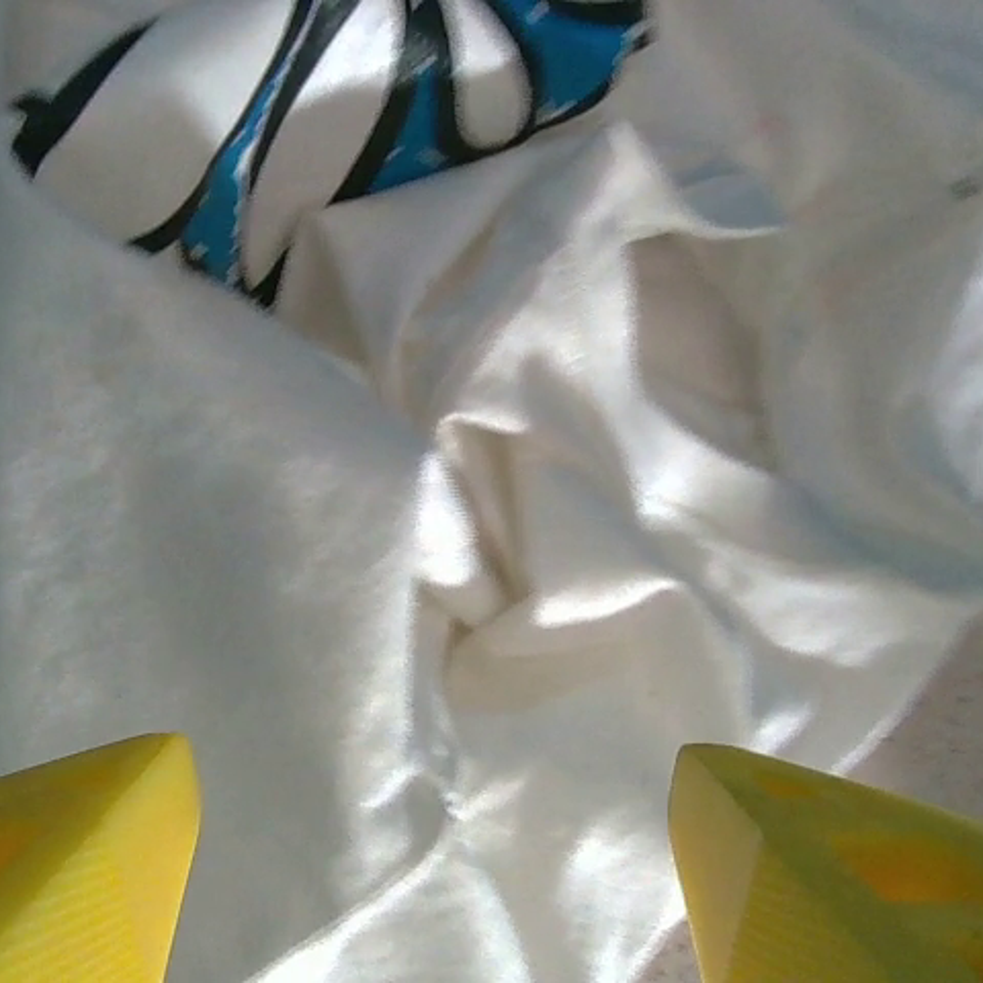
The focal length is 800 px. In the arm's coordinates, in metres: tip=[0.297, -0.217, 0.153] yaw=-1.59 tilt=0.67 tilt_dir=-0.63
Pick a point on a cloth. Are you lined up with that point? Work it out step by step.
Cloth: pixel (566, 451)
Spot straight below the gripper: (313, 700)
Gap right in the picture: about 0.071 m
Gap up in the picture: about 0.050 m
Picture right, in the arm's axes = (cos(yaw), sin(yaw)) = (cos(-1.59), sin(-1.59)) = (-0.019, -1.000)
Picture up, in the arm's axes = (-sin(yaw), cos(yaw)) = (1.000, -0.019)
Move = gap right * picture right + gap up * picture up = 0.071 * (-0.019, -1.000) + 0.050 * (1.000, -0.019) = (0.049, -0.072) m
Target = tip + move = (0.297, -0.217) + (0.049, -0.072) = (0.346, -0.289) m
Length of the move = sqrt(0.049^2 + (-0.072)^2) = 0.087 m
Lined up (within 0.02 m)? 0.087 >= 0.02, so no
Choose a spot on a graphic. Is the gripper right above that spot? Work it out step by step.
Graphic: pixel (484, 72)
Spot straight below the gripper: (313, 700)
Gap right in the picture: about 0.046 m
Gap up in the picture: about 0.140 m
Picture right, in the arm's axes = (cos(yaw), sin(yaw)) = (cos(-1.59), sin(-1.59)) = (-0.019, -1.000)
Picture up, in the arm's axes = (-sin(yaw), cos(yaw)) = (1.000, -0.019)
Move = gap right * picture right + gap up * picture up = 0.046 * (-0.019, -1.000) + 0.140 * (1.000, -0.019) = (0.139, -0.049) m
Target = tip + move = (0.297, -0.217) + (0.139, -0.049) = (0.436, -0.266) m
Length of the move = sqrt(0.139^2 + (-0.049)^2) = 0.147 m
Lined up (within 0.02 m)? 0.147 >= 0.02, so no
